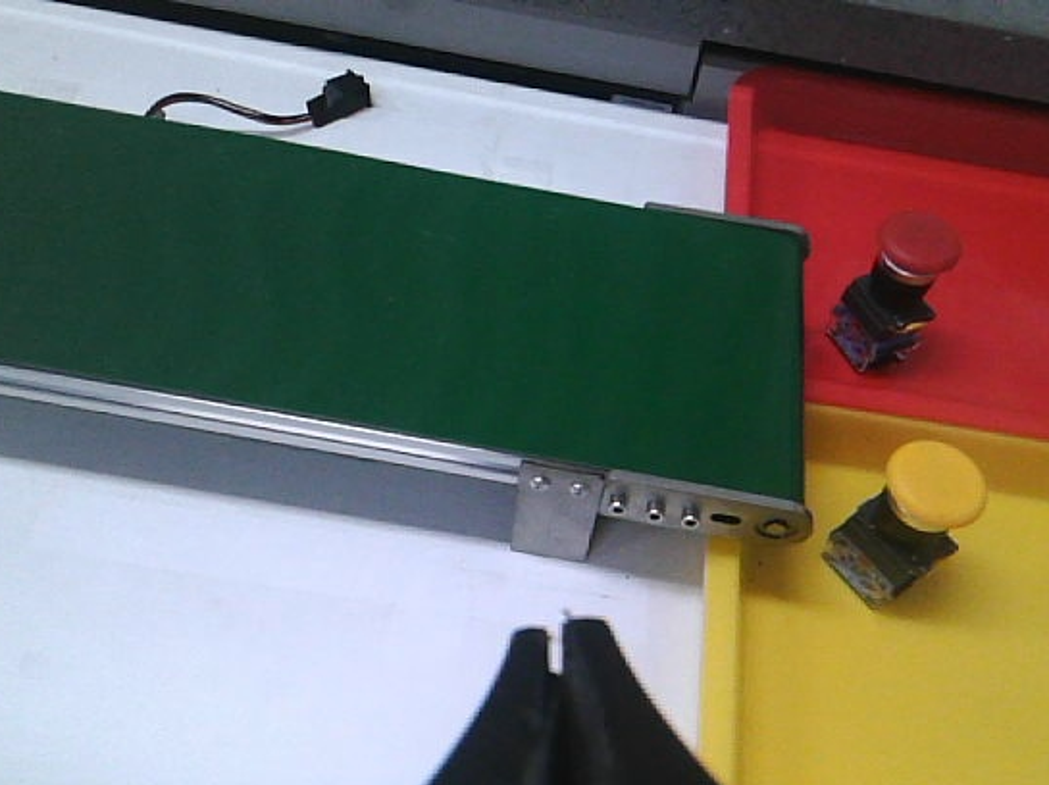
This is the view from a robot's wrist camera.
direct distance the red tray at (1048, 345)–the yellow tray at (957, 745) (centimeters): 23.9
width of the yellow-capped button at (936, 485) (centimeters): 3.6
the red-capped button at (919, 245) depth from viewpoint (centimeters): 43.3
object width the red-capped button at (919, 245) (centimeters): 3.6
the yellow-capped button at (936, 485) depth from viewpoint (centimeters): 36.1
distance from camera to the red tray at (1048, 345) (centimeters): 51.1
